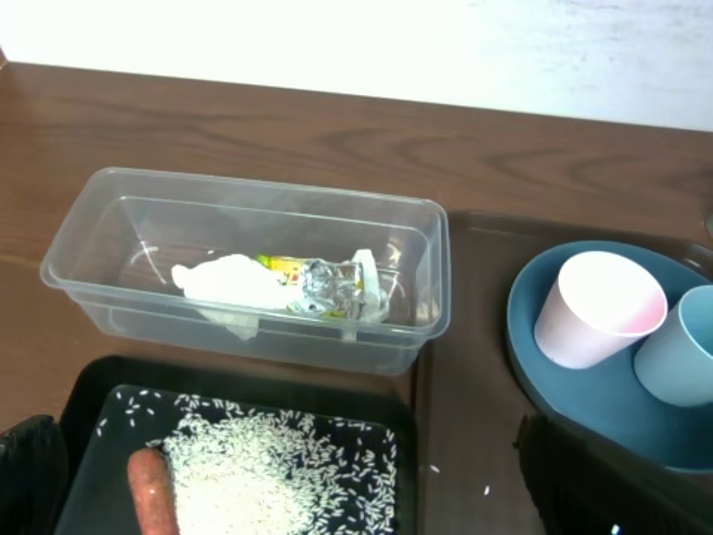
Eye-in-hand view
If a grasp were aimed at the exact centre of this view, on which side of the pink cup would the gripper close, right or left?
left
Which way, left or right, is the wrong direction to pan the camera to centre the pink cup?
left
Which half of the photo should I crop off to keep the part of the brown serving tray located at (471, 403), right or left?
left
